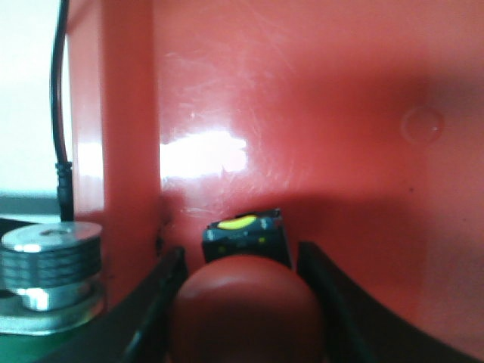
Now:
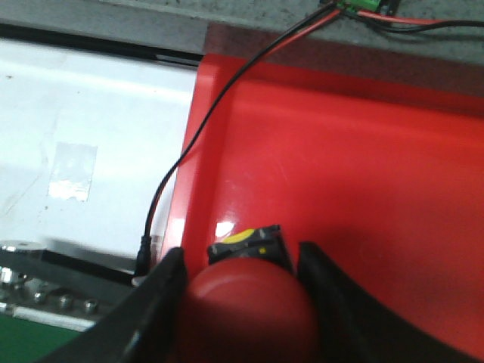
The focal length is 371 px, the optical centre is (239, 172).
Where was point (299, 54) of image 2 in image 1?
out of view
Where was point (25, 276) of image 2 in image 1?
out of view
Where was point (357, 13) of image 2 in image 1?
out of view
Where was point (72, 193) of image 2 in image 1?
out of view
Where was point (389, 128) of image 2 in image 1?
out of view
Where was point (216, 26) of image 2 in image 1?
out of view
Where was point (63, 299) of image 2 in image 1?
out of view
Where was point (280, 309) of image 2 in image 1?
moved
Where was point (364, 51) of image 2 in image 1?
out of view
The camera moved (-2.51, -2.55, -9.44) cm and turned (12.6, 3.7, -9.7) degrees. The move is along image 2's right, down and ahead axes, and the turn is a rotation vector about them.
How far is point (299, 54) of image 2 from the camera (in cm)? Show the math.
Match in image 1: out of view, so can't triangulate
Depth ≈ 20.2 cm
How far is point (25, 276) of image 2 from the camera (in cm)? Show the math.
Match in image 1: out of view, so can't triangulate
Depth ≈ 21.0 cm
